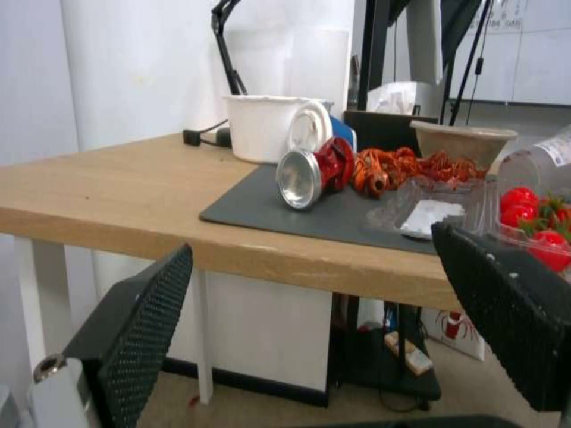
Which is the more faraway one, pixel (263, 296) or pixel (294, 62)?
pixel (263, 296)
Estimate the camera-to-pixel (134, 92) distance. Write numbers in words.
eighty-nine centimetres
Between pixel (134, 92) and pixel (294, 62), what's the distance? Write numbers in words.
fifty-one centimetres
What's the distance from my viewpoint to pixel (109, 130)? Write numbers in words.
ninety-three centimetres
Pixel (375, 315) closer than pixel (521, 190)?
no
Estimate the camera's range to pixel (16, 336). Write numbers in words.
seventy-nine centimetres
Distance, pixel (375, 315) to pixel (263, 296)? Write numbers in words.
forty-eight centimetres
